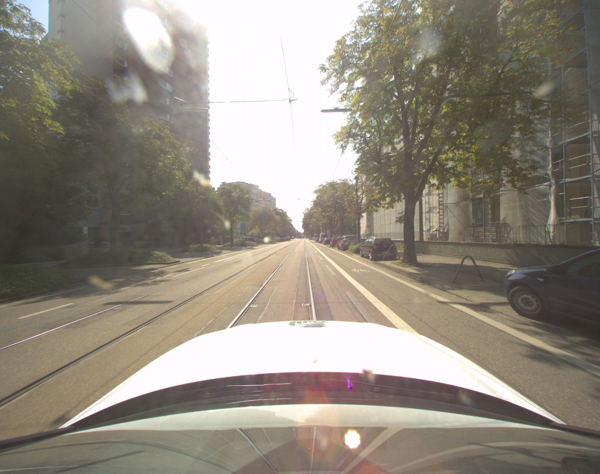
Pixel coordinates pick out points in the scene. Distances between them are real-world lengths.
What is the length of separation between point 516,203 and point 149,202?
24.4m

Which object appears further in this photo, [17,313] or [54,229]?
[54,229]

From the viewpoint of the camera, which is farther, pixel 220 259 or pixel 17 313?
pixel 220 259

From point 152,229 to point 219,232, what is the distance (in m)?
10.9

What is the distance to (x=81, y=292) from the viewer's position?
6.88 m

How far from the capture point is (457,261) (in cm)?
1168

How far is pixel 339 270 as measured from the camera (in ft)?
32.8

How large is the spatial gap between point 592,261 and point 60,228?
3289cm

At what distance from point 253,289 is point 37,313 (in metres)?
4.60

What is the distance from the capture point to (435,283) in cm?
716

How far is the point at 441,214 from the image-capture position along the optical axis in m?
19.0

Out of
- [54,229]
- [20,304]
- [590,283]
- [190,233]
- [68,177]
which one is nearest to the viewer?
[590,283]

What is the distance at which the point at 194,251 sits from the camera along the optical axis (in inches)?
986

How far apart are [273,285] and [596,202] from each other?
17.9m

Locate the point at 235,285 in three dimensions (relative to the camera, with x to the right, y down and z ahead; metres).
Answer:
(-2.17, 1.57, 7.11)

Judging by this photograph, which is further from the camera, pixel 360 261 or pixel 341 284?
pixel 360 261

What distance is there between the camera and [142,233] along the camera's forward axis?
35838mm

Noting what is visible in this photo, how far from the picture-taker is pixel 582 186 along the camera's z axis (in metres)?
12.0

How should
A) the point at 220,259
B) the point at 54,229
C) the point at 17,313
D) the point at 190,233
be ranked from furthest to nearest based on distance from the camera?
the point at 190,233, the point at 54,229, the point at 220,259, the point at 17,313

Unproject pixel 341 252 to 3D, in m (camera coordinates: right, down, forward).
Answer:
(3.46, 1.57, 20.72)

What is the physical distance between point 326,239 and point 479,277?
123ft

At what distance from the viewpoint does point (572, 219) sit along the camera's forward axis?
1127cm

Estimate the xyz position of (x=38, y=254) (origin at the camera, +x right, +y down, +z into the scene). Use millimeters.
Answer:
(-19582, 1380, 16548)
